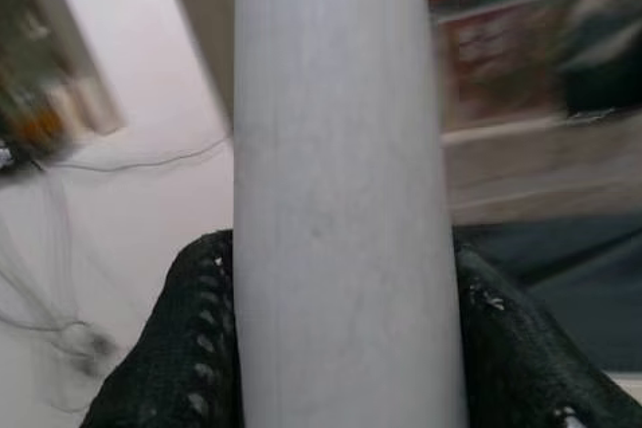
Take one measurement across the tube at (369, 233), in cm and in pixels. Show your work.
Actual size ≈ 3.0 cm
Endpoints: (234, 245), (451, 226)
Size in the image = √((451 - 234)² + (245 - 226)²) = 218 px
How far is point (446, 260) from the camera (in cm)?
7.3
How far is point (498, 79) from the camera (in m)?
0.87
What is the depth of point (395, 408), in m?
0.07
